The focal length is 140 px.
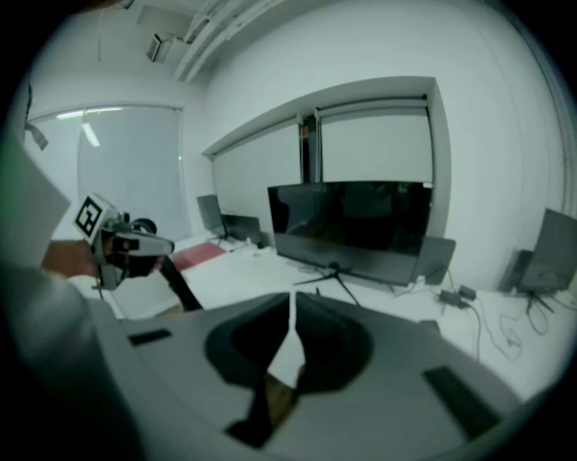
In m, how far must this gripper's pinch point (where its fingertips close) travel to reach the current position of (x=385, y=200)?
0.406

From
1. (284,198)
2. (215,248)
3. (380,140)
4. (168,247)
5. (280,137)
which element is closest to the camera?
(168,247)

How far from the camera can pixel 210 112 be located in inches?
47.69

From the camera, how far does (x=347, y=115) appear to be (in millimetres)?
692

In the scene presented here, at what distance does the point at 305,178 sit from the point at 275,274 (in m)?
0.711

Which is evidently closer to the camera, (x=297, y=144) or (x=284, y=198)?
(x=284, y=198)

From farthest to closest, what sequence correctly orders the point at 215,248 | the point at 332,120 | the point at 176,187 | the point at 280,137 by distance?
the point at 176,187 → the point at 215,248 → the point at 280,137 → the point at 332,120

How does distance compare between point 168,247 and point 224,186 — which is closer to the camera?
point 168,247

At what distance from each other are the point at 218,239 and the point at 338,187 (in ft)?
4.189

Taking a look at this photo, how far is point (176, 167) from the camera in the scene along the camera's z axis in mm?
1252

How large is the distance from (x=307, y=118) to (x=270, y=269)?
110.4 centimetres

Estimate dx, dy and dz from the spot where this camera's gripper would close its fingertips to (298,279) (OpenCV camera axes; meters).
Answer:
(0.041, 0.210, 0.560)

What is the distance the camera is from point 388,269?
41.3cm

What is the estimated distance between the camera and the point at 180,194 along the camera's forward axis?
1.351 metres

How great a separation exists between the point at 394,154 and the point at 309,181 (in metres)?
0.598

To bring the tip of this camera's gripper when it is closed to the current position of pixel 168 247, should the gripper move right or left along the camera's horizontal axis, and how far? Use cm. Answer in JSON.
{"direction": "left", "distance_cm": 20.8}

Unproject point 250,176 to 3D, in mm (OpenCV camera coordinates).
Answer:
(-400, -498, 1216)

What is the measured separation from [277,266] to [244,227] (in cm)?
51.4

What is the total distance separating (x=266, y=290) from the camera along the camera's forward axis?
602 mm

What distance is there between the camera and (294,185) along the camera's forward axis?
0.527m

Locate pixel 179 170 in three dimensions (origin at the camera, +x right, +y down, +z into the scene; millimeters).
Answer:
(-1353, -695, 1289)

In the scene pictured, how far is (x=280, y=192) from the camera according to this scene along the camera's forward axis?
0.578m

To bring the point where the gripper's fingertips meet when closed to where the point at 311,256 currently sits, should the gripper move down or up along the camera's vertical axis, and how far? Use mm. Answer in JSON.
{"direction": "down", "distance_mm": 72}

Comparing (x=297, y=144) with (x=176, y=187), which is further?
(x=176, y=187)

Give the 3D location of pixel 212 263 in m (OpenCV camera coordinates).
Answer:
(-0.558, 0.247, 0.854)

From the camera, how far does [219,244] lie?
118.1cm

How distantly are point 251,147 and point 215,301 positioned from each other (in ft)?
4.081
